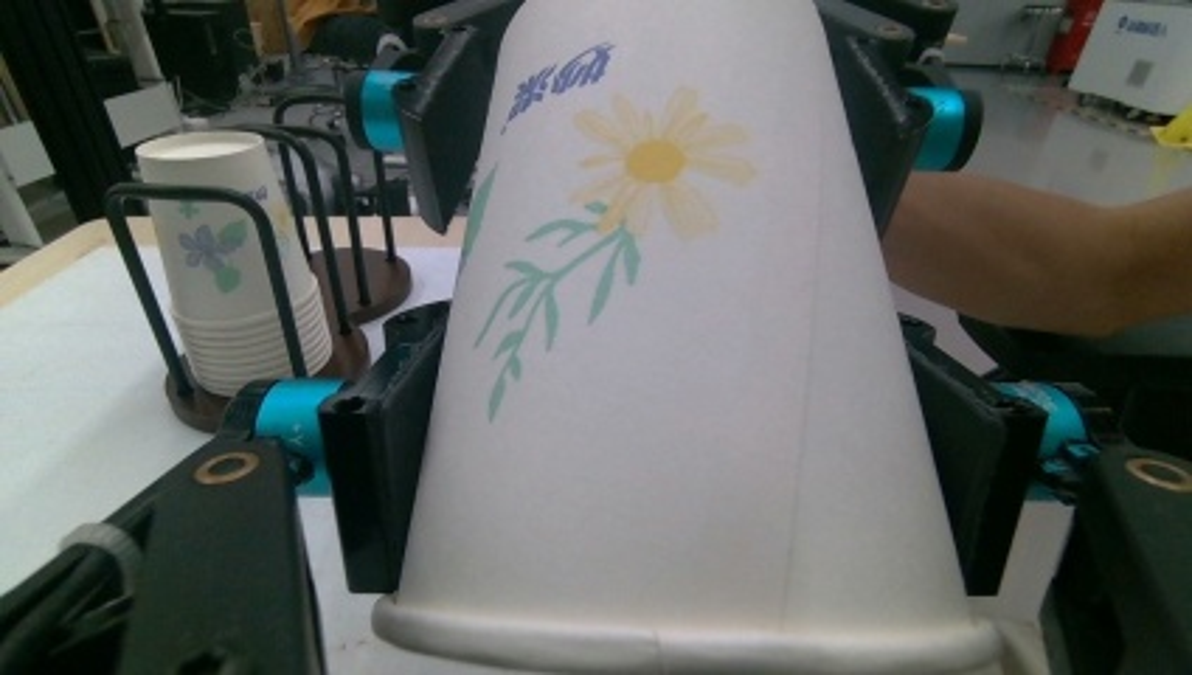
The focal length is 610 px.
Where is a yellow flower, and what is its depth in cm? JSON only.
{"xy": [656, 153], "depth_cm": 7.8}
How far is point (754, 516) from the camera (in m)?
0.061
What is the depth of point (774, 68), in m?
0.083
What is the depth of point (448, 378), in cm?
7.6
